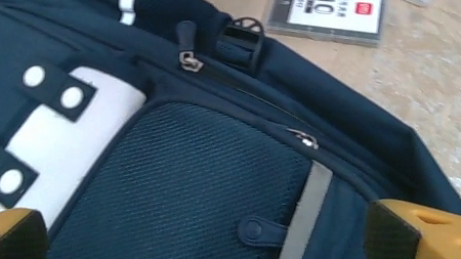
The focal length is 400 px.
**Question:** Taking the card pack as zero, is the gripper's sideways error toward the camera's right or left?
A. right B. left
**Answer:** B

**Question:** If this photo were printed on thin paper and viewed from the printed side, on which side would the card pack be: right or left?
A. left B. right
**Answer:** B

